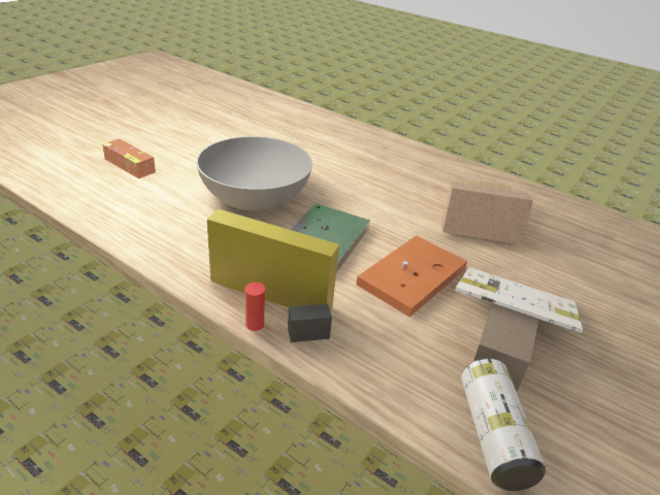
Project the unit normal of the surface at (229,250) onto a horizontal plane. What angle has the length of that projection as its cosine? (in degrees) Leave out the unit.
0
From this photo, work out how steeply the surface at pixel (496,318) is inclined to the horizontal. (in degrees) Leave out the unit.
0
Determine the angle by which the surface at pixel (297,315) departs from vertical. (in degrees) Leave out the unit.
88
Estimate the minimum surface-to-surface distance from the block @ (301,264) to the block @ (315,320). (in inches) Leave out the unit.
0.4
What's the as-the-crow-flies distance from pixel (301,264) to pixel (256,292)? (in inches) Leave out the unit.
2.7
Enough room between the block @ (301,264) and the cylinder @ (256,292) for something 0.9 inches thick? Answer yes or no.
Yes.
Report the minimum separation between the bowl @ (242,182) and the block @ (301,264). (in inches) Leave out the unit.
4.6
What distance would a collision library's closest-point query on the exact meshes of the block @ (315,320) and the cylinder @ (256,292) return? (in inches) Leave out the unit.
1.2
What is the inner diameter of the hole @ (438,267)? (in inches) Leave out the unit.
0.7
